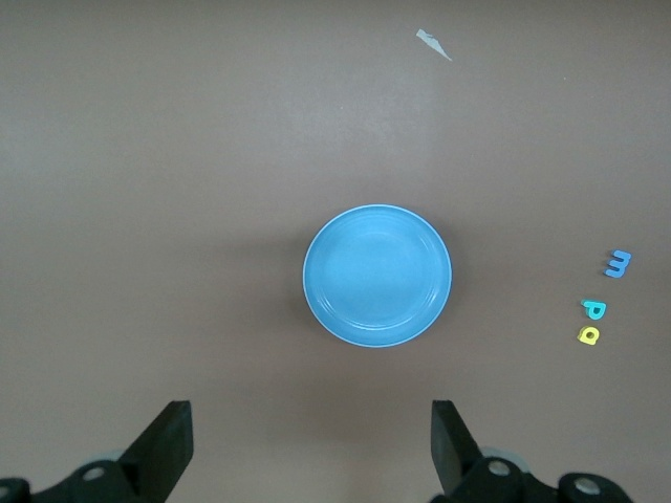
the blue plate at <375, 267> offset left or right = Right 2.4 inches.
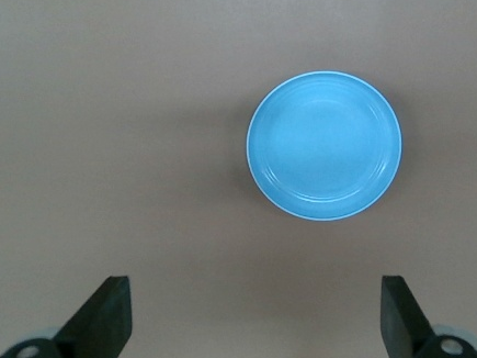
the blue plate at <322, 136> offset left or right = Right 2.4 inches.
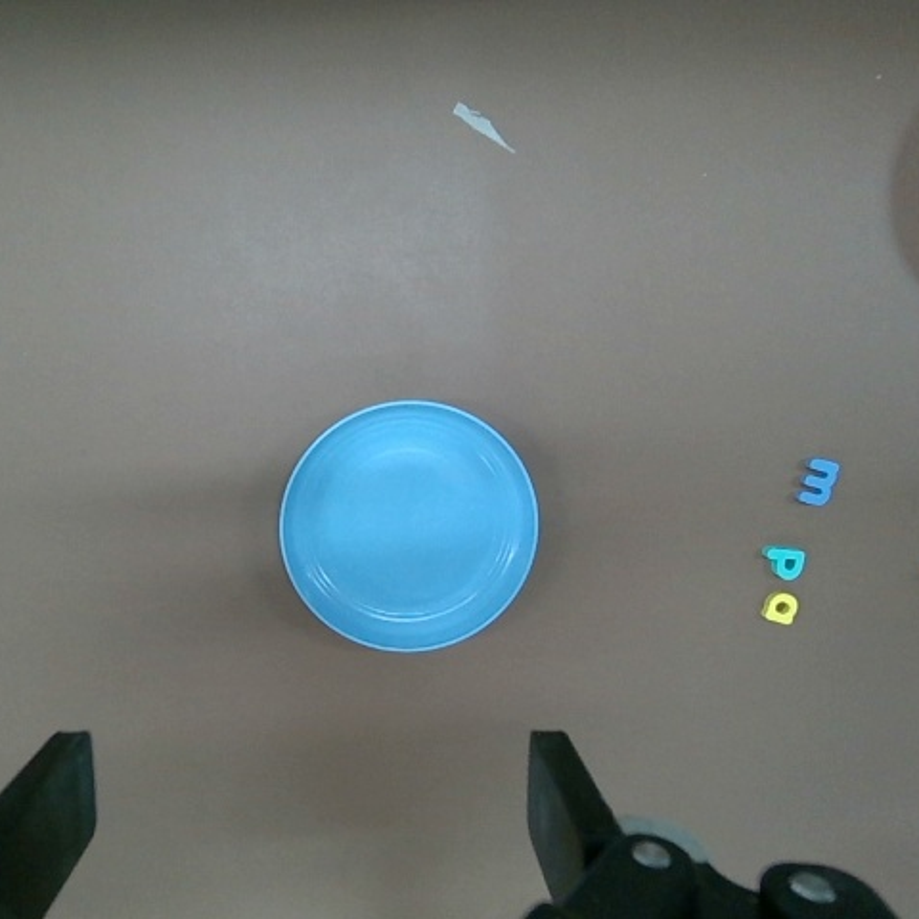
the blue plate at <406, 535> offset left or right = Right 1.8 inches.
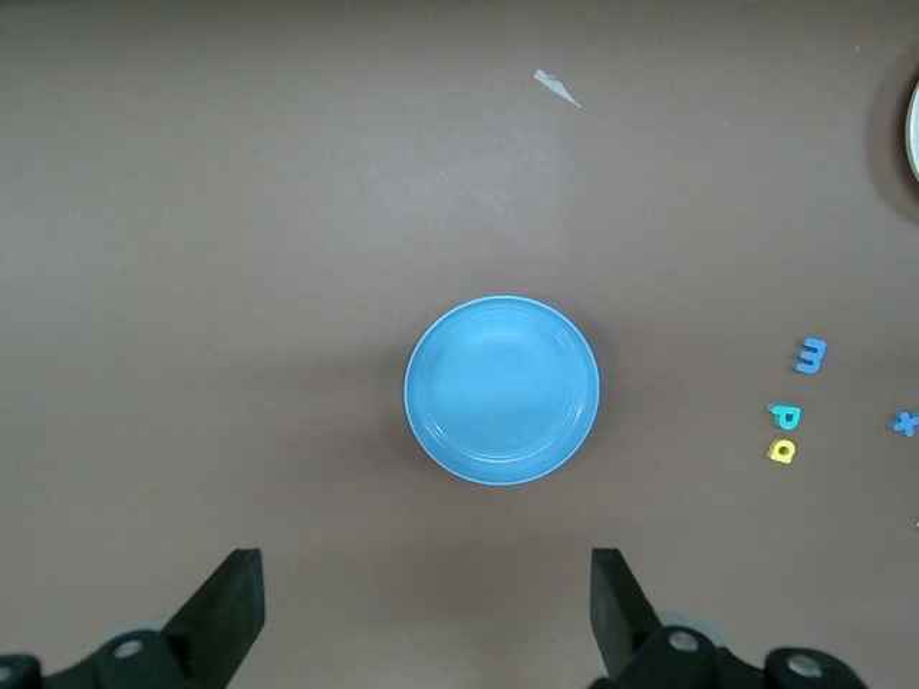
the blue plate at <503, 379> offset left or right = Right 2.0 inches.
